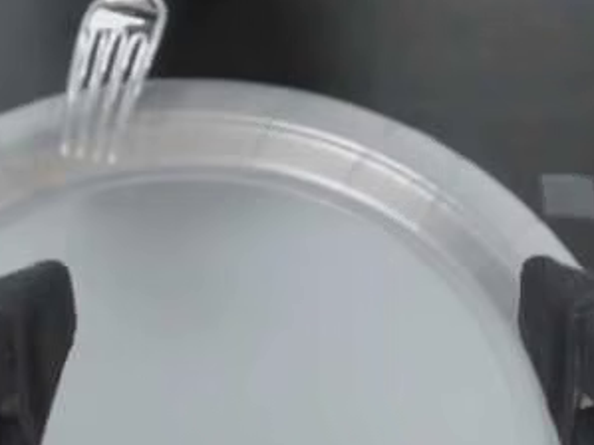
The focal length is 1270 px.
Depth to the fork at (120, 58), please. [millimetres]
433
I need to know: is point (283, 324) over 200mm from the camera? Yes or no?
yes
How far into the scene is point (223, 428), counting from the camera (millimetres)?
359
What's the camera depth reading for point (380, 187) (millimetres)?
411
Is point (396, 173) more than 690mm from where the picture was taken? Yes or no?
no
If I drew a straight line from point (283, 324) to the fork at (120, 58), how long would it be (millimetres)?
115
